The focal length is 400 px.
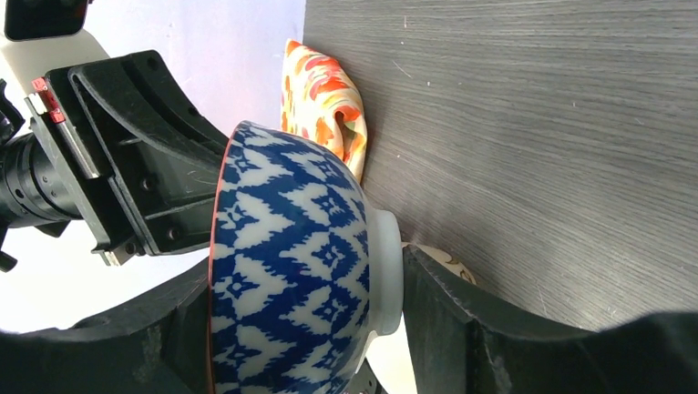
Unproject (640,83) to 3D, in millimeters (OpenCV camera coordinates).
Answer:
(140, -55, 196)

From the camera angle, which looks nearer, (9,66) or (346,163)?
(9,66)

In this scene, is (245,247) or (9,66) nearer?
(245,247)

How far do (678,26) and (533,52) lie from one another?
7.2 cm

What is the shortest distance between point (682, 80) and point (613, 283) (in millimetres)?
102

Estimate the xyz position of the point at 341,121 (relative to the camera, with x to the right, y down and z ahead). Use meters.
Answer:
(-0.008, -0.074, 0.389)

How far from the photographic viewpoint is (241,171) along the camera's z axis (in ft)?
0.353

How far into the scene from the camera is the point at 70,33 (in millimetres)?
187

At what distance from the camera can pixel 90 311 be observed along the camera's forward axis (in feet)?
2.106

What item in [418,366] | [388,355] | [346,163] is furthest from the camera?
[346,163]

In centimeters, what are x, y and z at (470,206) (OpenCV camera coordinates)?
(9.0, 0.7, 29.7)

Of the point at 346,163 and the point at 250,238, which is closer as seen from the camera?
the point at 250,238

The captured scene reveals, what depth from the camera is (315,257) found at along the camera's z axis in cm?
10.5

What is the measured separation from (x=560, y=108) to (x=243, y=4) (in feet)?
1.650

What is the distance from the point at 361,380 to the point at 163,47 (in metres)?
0.517

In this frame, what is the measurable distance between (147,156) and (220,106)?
0.454 m

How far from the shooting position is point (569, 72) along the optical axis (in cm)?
22.7

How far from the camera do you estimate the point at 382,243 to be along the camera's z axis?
0.419 ft

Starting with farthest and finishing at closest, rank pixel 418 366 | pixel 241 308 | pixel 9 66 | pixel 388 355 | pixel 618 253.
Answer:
pixel 388 355
pixel 618 253
pixel 9 66
pixel 418 366
pixel 241 308

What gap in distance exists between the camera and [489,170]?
27.9 centimetres

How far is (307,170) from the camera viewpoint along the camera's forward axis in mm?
117

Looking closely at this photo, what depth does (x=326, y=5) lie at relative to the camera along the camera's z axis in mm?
485

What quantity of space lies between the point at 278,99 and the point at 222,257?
0.593 m
